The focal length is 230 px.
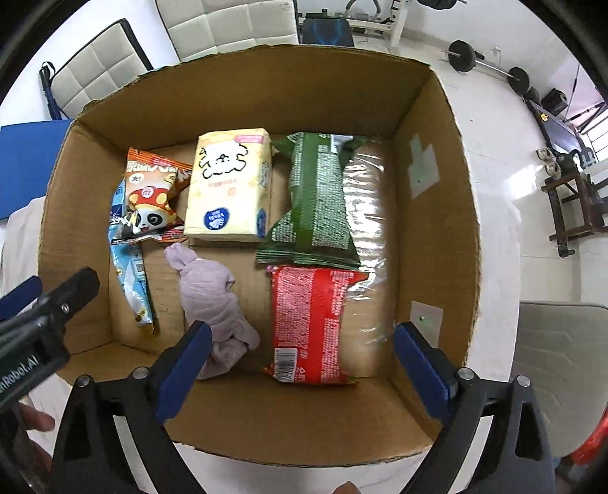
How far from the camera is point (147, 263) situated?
19.5 cm

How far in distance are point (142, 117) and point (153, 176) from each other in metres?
0.06

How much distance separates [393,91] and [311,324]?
18.2 cm

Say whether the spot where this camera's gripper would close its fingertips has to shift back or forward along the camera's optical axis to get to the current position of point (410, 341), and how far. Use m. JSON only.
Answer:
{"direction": "back", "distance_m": 0.040}

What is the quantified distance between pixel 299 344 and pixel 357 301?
60mm

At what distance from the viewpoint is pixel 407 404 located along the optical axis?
13.3 cm

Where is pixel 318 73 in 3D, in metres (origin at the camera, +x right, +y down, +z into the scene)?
(0.011, -0.126, 0.123)

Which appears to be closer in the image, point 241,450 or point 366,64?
point 241,450

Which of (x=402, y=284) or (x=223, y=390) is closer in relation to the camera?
(x=223, y=390)

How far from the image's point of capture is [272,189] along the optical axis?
0.648 ft

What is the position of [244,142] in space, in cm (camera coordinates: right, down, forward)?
(-4.0, -8.1, 14.7)

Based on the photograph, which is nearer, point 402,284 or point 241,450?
point 241,450

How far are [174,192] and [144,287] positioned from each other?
3.66 inches

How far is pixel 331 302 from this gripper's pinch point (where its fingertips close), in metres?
0.04

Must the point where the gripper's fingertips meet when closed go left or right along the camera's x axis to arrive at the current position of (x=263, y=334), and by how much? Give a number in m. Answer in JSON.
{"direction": "left", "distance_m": 0.033}

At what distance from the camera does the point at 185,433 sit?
0.306ft

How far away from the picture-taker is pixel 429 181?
0.453 ft

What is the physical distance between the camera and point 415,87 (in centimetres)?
12.0

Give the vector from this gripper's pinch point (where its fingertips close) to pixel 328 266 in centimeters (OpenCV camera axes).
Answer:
(1.8, -3.0, 4.1)

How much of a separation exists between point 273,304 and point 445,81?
38.4cm

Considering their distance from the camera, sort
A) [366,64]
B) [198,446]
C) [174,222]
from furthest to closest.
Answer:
[174,222]
[366,64]
[198,446]

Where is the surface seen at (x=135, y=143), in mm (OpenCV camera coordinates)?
(-179, -123, 182)

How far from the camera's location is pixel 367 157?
0.648ft

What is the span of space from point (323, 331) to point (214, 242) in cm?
11.6

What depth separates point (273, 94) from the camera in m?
0.14

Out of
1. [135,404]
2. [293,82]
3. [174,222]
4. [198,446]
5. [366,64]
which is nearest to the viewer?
[135,404]

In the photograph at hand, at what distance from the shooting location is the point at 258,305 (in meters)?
0.19
